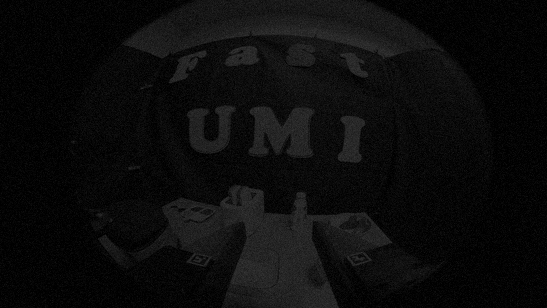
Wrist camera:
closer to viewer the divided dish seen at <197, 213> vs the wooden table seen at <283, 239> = the wooden table
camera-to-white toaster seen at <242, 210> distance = 47.1 cm
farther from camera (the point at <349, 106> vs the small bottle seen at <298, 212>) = the point at <349, 106>
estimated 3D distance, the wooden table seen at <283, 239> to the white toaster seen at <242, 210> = 22.0 cm
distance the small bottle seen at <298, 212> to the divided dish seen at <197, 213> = 49.8 cm
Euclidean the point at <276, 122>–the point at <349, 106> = 47.9 cm
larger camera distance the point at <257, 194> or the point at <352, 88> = the point at <352, 88>
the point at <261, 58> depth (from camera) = 77.9 cm
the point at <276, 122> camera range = 80.0 cm
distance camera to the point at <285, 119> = 79.8 cm
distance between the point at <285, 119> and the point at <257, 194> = 48.3 cm
